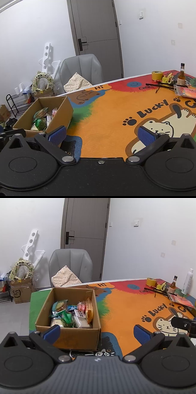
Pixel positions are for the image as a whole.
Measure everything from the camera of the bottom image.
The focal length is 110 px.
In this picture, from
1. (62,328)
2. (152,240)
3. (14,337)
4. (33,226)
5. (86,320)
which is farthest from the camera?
(33,226)

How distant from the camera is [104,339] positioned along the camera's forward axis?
1.119 feet

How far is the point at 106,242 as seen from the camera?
2045 millimetres

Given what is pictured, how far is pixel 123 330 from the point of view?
38.3 centimetres

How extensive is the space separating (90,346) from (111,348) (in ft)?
0.248

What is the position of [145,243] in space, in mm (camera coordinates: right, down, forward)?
(598, -673, 1226)

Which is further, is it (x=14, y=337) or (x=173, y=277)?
(x=173, y=277)

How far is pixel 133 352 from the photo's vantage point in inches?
2.56

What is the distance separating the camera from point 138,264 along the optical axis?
141.8 centimetres

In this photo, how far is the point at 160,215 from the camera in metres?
0.898

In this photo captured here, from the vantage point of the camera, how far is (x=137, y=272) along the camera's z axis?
1455 mm

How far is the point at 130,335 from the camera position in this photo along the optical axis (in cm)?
36.2

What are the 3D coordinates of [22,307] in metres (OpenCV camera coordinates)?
(-1.210, 0.183, 1.493)

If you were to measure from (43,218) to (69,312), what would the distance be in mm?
1891

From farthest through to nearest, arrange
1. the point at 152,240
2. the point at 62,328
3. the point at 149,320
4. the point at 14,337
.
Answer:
the point at 152,240
the point at 149,320
the point at 62,328
the point at 14,337

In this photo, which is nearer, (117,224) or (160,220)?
(160,220)

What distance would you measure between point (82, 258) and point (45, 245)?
977 mm

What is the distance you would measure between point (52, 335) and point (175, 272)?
1.209m

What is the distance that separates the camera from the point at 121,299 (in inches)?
22.74

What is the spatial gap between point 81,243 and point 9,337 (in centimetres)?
211.7

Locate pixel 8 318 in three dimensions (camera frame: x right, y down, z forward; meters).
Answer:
(-1.319, 0.317, 1.246)

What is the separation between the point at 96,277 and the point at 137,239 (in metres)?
1.267

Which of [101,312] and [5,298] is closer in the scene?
[101,312]
